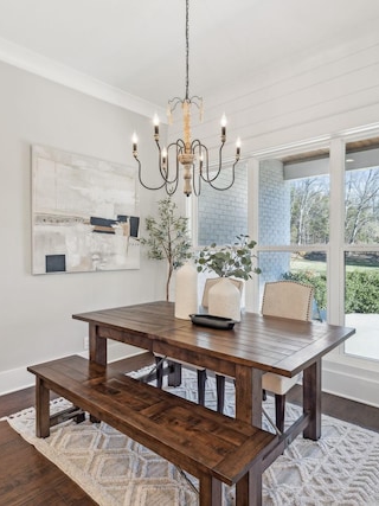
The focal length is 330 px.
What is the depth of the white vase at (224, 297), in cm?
223.0
